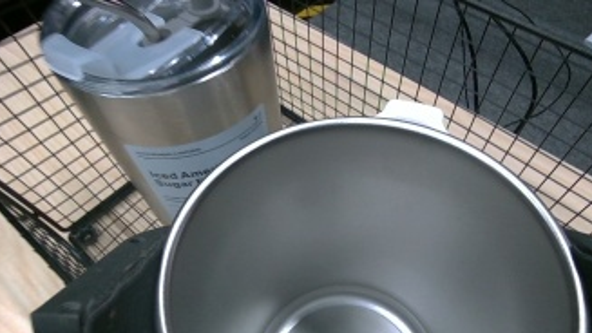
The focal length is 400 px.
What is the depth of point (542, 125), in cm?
116.4
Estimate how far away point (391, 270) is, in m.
0.115
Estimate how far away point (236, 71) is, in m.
0.148
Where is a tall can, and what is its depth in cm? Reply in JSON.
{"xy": [162, 66], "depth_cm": 13.8}
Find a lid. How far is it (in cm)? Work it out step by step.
Pixel: (118, 58)
Edges: (42, 47), (243, 47)
Size in pixels = 243 - 42 = 201 px
Real size ≈ 7.2 cm
Distance from the camera = focal length × real size / size in pixels = 400 × 7.2 / 201 = 14.3 cm
